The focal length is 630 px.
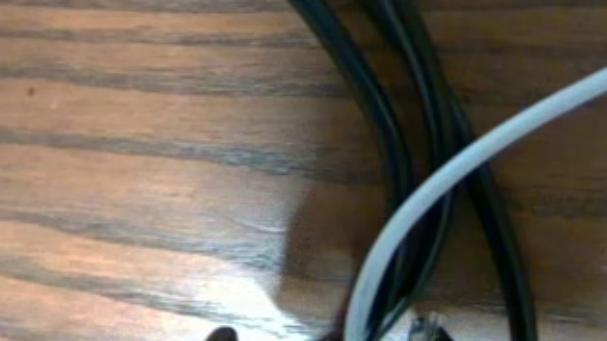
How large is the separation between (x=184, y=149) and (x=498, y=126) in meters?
0.06

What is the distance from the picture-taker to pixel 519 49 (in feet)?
0.32

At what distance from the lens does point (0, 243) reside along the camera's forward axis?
0.13 metres

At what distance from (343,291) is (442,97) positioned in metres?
0.04

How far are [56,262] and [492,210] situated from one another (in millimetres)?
84

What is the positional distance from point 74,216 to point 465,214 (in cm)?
7.4

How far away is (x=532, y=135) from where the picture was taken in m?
0.10

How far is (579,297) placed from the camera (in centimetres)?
10.2

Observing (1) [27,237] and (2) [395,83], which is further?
(1) [27,237]

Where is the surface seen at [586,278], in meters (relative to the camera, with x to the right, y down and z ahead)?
(0.046, 0.017, 0.101)

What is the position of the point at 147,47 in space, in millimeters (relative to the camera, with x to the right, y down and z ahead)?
(-28, -22, 113)

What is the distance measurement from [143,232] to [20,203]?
0.03 m

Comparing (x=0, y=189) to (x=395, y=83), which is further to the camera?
(x=0, y=189)

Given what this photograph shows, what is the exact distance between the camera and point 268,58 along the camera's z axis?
0.11 metres

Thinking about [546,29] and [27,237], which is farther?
[27,237]

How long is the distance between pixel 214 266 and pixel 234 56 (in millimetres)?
39

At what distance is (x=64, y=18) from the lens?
0.12 metres

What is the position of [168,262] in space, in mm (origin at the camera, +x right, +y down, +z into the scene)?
(-25, 17, 119)

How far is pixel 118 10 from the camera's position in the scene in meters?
0.11

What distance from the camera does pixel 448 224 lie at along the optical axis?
0.10 meters

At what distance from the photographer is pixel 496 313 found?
10.5 cm
